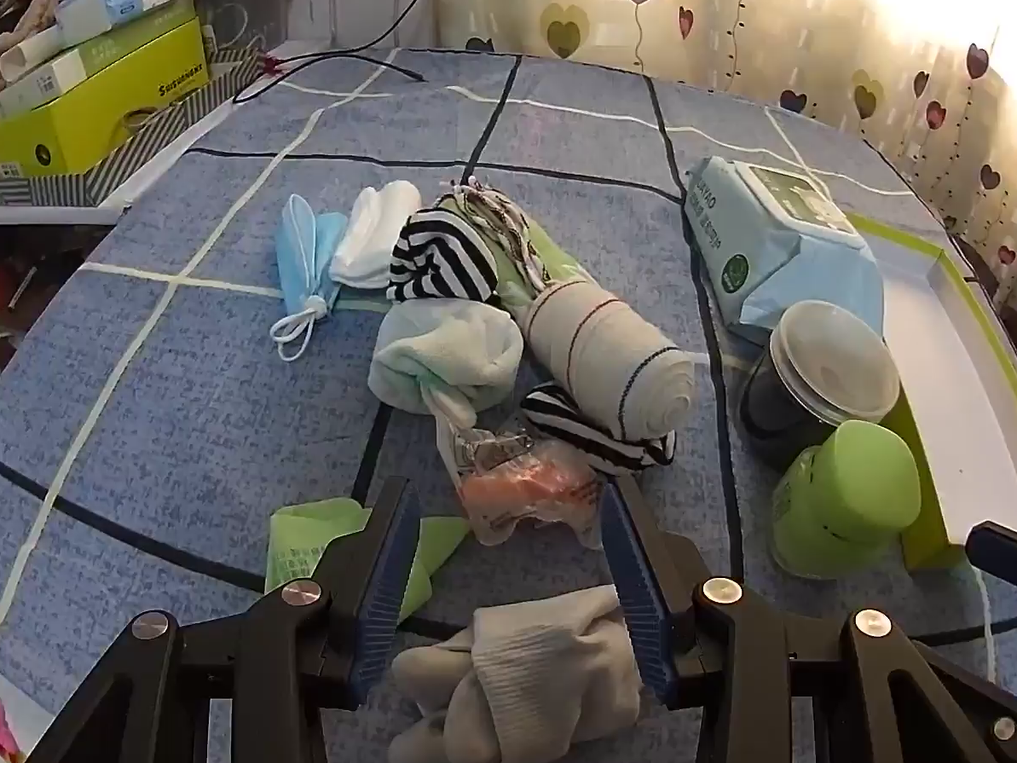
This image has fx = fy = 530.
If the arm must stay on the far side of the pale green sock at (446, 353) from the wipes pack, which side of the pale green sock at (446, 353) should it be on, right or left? left
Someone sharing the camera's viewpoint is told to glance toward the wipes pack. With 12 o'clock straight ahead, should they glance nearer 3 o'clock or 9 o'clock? 3 o'clock
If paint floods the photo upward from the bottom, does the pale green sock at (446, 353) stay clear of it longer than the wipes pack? no
